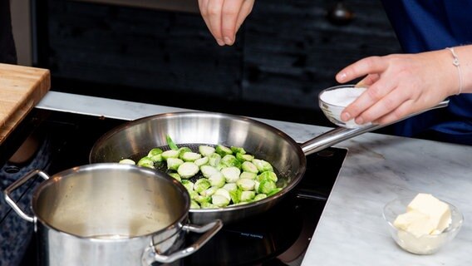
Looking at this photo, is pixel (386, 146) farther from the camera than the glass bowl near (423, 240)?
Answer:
yes
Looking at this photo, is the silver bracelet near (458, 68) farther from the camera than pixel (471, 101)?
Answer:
no
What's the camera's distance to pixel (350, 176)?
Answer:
164.7 centimetres
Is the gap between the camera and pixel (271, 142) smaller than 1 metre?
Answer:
no
